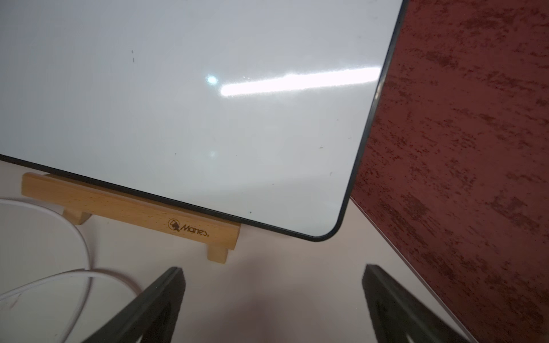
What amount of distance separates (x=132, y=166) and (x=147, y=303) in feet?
0.495

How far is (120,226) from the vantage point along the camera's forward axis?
214 millimetres

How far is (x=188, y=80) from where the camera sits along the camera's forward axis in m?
0.173

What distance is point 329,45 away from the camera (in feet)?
0.555

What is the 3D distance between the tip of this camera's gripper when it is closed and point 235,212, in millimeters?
103

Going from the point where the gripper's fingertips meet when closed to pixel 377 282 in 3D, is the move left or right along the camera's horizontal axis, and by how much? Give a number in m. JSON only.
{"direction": "right", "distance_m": 0.046}

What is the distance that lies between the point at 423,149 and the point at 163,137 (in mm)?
363

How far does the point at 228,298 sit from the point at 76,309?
120 mm

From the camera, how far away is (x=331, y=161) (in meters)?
0.183

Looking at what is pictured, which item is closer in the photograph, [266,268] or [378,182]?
[266,268]

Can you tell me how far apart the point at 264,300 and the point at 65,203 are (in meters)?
0.199

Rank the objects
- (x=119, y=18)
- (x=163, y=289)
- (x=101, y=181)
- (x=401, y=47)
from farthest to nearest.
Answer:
(x=401, y=47) → (x=101, y=181) → (x=119, y=18) → (x=163, y=289)

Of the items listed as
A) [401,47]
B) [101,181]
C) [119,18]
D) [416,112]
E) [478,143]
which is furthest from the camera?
[401,47]

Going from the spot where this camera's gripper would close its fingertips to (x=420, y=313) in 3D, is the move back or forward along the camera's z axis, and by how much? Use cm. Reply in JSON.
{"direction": "back", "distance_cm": 3.1}

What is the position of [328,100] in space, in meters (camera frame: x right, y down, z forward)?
(0.052, -0.058, 0.176)

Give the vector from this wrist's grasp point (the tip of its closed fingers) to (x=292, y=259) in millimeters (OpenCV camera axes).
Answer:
(25, 50, 135)

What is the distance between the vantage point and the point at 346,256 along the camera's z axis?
9.83 inches

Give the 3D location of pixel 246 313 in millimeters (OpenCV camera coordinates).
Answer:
(-23, 125, 178)

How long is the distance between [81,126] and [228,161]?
0.140 meters

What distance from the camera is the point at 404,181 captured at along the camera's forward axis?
13.05 inches

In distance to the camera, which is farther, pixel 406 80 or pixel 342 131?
pixel 406 80

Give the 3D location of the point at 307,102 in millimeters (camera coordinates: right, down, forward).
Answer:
(33, -56, 176)

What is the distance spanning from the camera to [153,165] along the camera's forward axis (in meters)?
0.184

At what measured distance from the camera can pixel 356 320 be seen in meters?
0.194

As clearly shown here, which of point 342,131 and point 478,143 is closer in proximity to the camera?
point 342,131

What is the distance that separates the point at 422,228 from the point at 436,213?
0.032 metres

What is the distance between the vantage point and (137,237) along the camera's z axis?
0.209 m
